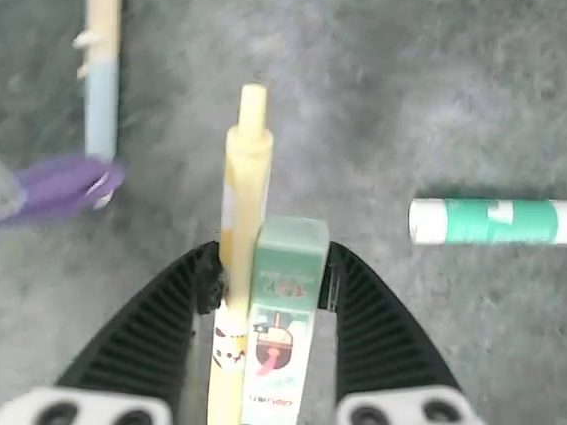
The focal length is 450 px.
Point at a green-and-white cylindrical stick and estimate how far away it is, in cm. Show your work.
Position in the image: (505, 222)
Edge pixels: (506, 200), (506, 242)
Size in pixels = 242 − 200 = 42 px
Real size ≈ 1.9 cm
Distance from the camera = focal length × real size / size in pixels = 450 × 1.9 / 42 = 20.4 cm
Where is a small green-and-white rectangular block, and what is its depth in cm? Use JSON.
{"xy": [285, 286], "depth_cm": 12.5}
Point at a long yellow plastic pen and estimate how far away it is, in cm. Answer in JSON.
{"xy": [247, 166], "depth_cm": 11.4}
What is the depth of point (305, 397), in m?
0.256
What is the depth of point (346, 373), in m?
0.088
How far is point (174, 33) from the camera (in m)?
0.194
